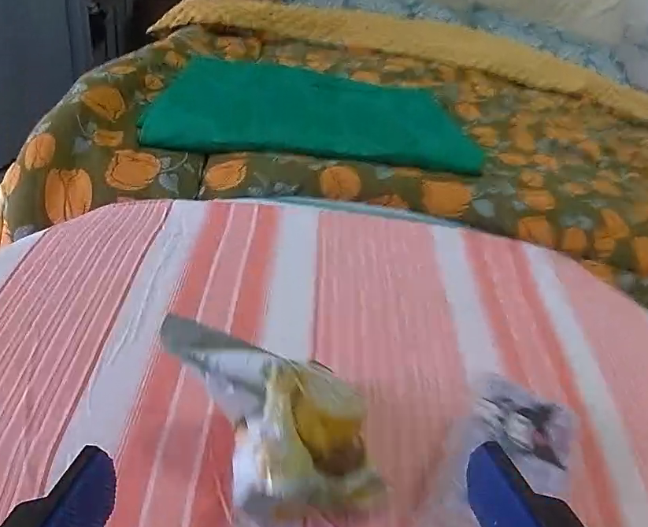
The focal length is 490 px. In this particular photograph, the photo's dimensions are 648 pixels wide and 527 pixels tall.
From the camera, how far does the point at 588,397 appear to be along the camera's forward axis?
0.251m

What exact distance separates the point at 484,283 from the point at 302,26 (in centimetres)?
78.5

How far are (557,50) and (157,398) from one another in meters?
2.052

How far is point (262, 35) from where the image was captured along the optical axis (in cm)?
87.4

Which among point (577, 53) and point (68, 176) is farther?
point (577, 53)

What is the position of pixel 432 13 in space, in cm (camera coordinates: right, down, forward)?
(42.1, -96.4, 164.5)

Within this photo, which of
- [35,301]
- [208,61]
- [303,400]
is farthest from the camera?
[208,61]

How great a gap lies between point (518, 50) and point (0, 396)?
4.059 ft

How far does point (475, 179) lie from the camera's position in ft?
1.470

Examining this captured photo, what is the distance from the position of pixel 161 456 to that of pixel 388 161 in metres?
0.338

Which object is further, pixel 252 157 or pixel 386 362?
pixel 252 157

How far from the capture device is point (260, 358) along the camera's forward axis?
16.3cm

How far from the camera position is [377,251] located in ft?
1.087

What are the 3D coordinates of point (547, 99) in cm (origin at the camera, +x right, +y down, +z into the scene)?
(45.4, -34.4, 87.2)

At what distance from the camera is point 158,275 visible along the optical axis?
27.8 centimetres

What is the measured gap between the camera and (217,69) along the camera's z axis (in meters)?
0.563

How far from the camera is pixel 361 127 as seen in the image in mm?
488

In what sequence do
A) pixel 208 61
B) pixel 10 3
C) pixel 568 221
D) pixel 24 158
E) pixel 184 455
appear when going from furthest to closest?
pixel 10 3 > pixel 208 61 > pixel 568 221 > pixel 24 158 > pixel 184 455

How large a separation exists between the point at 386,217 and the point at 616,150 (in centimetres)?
55.4

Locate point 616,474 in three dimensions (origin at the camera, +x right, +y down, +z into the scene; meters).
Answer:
(0.160, 0.106, 0.207)

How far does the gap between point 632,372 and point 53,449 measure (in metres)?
0.346

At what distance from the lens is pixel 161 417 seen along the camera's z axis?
0.200 meters

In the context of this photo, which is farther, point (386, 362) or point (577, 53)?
point (577, 53)
